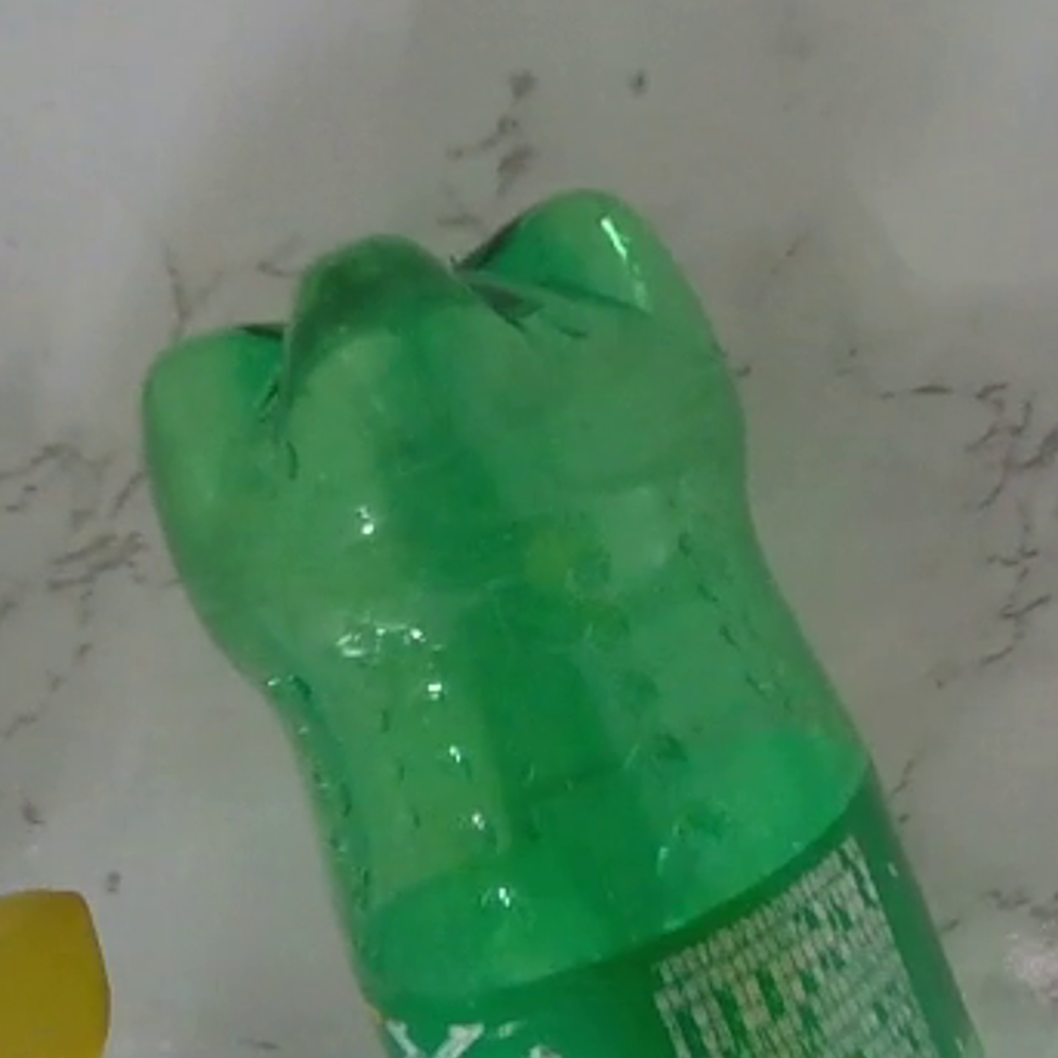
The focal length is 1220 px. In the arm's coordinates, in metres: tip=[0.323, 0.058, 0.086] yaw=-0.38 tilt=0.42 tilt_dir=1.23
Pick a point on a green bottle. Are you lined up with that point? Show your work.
Green bottle: pixel (661, 991)
Where the gripper would land: (633, 896)
Error right in the image ≈ 0.003 m
Error up in the image ≈ -0.007 m
Image right, in the arm's axes = (cos(yaw), sin(yaw)) = (cos(-0.38), sin(-0.38)) = (0.929, -0.371)
Image up, in the arm's axes = (-sin(yaw), cos(yaw)) = (0.371, 0.929)
Move = error right × image right + error up × image up = 0.003 × (0.929, -0.371) + (-0.007) × (0.371, 0.929) = (0.000, -0.008) m
Goal = tip + move = (0.323, 0.058) + (0.000, -0.008) = (0.323, 0.050) m
Distance to move = √(0.000² + (-0.008)²) = 0.008 m
Lined up (within 0.02 m)? 0.008 < 0.02, so yes
